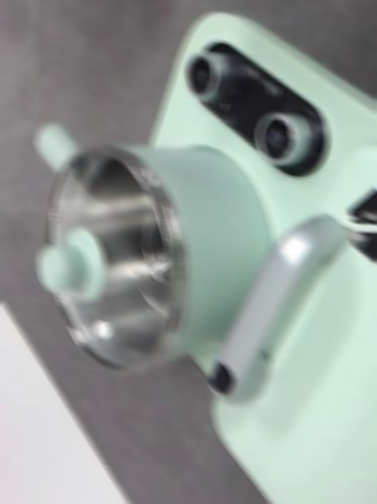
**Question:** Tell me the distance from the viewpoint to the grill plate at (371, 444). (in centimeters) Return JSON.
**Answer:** {"value_cm": 33.9}

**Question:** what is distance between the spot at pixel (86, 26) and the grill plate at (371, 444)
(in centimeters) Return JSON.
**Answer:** {"value_cm": 51.8}

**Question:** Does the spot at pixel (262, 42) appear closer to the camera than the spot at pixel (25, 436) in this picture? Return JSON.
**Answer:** {"value": true}

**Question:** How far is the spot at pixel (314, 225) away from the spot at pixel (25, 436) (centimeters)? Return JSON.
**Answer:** {"value_cm": 57.5}

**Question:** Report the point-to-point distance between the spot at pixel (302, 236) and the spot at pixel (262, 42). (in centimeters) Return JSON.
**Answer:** {"value_cm": 15.6}

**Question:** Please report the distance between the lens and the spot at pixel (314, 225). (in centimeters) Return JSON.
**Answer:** {"value_cm": 32.3}

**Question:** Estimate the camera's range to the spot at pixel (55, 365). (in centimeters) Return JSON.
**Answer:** {"value_cm": 82.5}

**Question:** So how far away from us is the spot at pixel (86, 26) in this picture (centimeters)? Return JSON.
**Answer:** {"value_cm": 64.7}

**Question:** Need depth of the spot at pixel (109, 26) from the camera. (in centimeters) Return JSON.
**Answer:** {"value_cm": 61.4}

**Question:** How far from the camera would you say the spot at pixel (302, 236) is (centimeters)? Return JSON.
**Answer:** {"value_cm": 31.9}

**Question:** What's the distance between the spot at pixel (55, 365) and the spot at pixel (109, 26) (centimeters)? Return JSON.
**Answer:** {"value_cm": 45.2}

